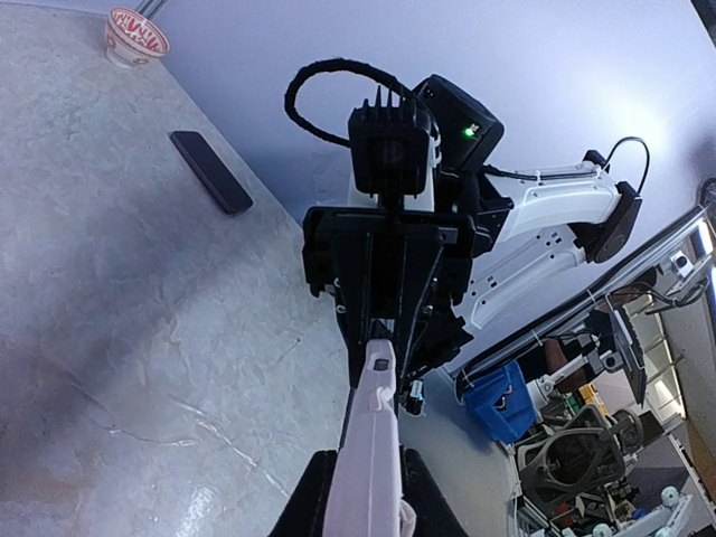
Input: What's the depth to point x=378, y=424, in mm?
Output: Maybe 85 millimeters.
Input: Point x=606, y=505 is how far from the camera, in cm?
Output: Looks like 233.0 centimeters.
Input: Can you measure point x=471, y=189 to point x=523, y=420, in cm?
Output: I get 72.4 centimeters.
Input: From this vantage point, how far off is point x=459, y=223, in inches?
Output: Close to 8.7 inches.
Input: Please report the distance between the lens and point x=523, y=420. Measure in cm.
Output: Point x=523, y=420 sits about 81.5 centimeters away.
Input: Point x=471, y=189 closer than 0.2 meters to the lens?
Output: No
